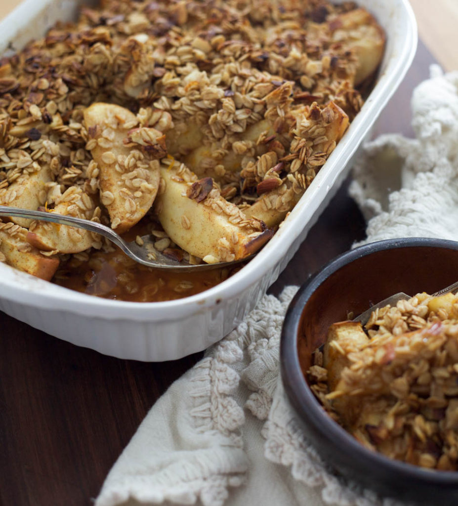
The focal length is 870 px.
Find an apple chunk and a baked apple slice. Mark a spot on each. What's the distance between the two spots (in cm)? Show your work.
Apple chunk: pixel (123, 162), depth ≈ 39.5 cm
Baked apple slice: pixel (205, 218), depth ≈ 38.3 cm
Difference in the image plane ≈ 4.6 cm
Depth difference = 39.5 - 38.3 = 1.2 cm
Straight-line distance = √(difference in the image plane² + depth difference²) = √(4.6² + 1.2²) = 4.8 cm
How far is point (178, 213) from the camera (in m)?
0.39
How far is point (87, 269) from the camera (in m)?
0.40
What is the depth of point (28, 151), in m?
0.40
